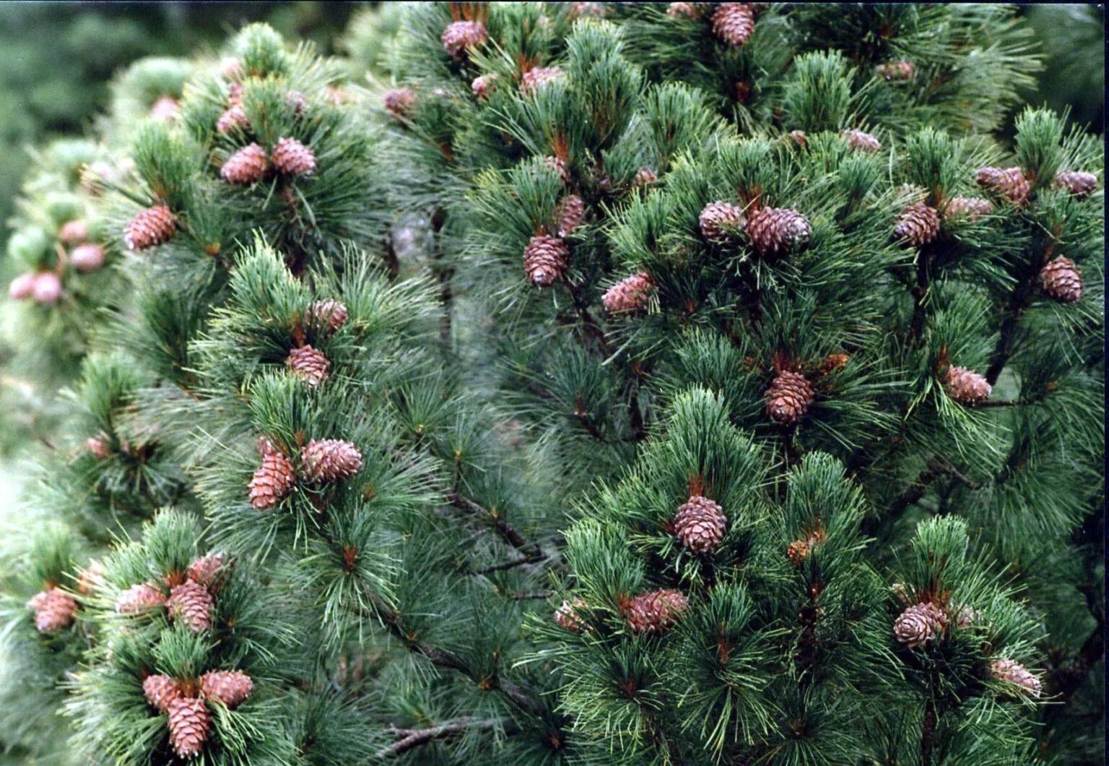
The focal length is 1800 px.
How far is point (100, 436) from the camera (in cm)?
174.7
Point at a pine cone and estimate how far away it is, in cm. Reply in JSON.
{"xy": [777, 230], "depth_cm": 139.4}
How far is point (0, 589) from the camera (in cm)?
178.3
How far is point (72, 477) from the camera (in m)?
1.768
